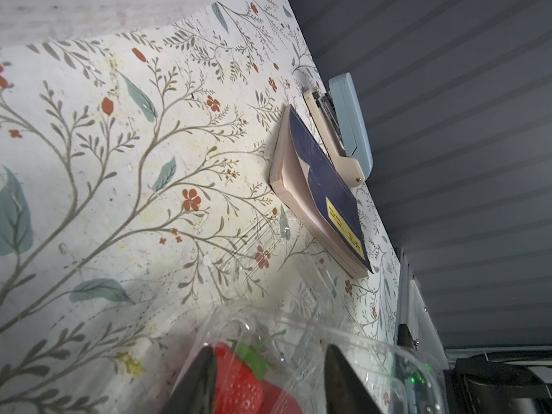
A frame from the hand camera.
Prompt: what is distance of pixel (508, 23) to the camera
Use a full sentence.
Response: The camera sees pixel (508, 23) at a depth of 43.5 cm.

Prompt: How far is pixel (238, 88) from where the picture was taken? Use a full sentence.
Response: Seen from the camera, pixel (238, 88) lies at a depth of 26.6 cm.

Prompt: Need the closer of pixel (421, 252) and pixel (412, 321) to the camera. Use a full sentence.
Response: Of pixel (421, 252) and pixel (412, 321), the one in front from the camera's view is pixel (412, 321).

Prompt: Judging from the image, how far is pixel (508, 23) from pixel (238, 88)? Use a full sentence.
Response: Measured point to point, pixel (508, 23) and pixel (238, 88) are 46.1 cm apart.

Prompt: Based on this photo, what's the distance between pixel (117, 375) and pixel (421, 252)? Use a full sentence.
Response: The distance from pixel (117, 375) to pixel (421, 252) is 64.3 cm.

